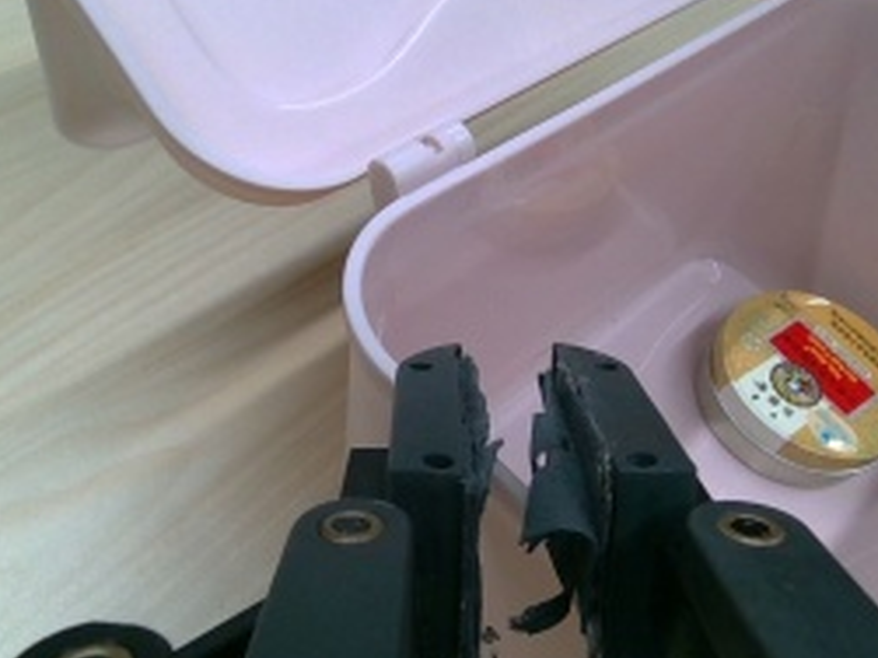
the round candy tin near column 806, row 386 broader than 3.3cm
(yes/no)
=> Yes
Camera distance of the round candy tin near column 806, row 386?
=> About 256mm from the camera.
